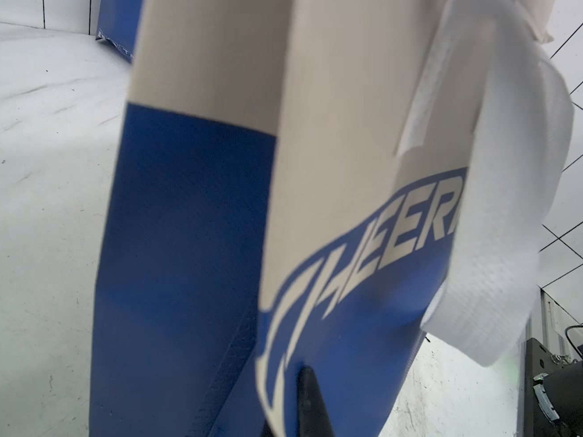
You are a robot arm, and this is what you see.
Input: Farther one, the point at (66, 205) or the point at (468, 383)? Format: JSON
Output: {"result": "point at (468, 383)"}
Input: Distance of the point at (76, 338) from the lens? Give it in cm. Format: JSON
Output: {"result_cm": 18.8}
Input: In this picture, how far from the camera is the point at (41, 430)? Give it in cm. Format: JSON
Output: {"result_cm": 15.6}
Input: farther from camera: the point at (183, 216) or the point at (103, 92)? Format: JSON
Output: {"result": "point at (103, 92)"}
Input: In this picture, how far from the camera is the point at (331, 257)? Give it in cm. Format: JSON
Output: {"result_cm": 7.0}
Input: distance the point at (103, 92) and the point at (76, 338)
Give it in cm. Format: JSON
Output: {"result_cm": 28.1}
